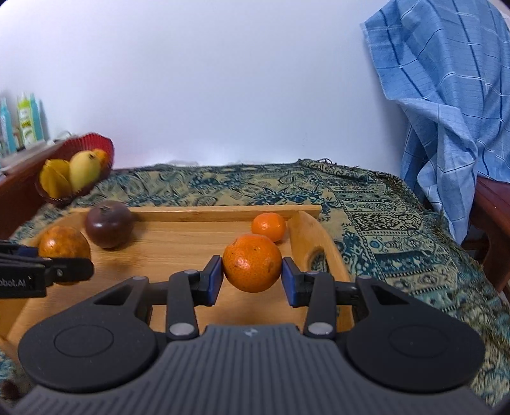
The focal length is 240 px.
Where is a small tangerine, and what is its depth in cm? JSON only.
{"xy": [268, 226], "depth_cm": 24.7}
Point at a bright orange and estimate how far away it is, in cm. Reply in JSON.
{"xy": [252, 262], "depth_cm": 13.1}
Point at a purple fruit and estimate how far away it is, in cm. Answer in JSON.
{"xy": [109, 223], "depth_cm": 23.9}
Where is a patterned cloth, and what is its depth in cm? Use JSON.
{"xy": [367, 217], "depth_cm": 32.1}
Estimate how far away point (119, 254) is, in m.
0.243
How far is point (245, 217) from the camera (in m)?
0.295
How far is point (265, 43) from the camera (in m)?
0.488
